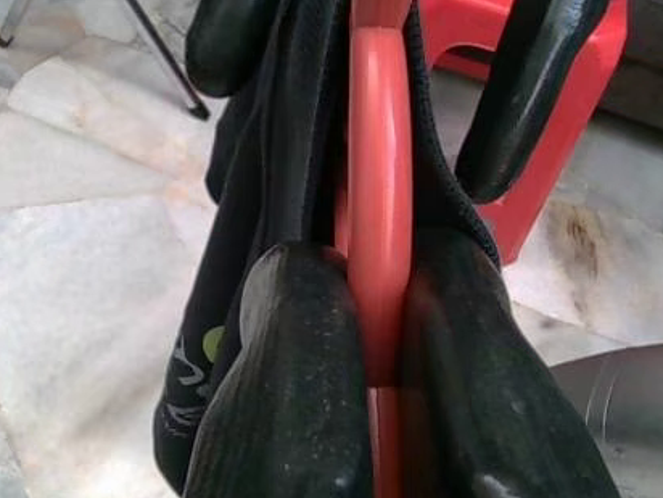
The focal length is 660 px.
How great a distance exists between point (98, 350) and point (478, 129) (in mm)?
861

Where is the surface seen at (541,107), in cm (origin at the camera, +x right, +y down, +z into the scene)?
(4.9, -3.3, 15.0)

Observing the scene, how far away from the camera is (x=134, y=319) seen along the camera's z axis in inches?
37.45

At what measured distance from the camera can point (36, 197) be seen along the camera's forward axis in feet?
3.372

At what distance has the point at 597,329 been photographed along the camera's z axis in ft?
3.633

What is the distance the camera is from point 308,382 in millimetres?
63

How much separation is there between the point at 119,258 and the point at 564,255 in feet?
2.522

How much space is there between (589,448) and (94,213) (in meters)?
1.051

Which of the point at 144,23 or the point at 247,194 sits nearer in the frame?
the point at 247,194

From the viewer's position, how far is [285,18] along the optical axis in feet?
0.389

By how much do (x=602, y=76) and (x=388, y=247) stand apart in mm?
866

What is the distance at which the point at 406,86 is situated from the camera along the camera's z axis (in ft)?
0.298

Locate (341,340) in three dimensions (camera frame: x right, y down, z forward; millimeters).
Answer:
(1, 10, 70)

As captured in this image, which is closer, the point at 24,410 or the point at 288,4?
the point at 288,4

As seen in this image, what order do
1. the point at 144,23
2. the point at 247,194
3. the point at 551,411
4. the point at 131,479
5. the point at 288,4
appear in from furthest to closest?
the point at 144,23 > the point at 131,479 > the point at 247,194 > the point at 288,4 > the point at 551,411

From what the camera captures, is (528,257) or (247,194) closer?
(247,194)

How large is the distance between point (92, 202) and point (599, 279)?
882mm

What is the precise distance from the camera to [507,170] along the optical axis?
0.504 feet

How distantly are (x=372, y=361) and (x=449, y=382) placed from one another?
19 millimetres

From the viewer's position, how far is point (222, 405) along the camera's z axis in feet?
0.215

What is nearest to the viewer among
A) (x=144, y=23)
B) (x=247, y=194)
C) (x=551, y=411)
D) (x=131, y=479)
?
(x=551, y=411)

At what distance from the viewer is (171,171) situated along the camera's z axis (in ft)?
3.610

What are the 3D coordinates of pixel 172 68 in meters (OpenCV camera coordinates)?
(-0.273, -0.312, 1.109)
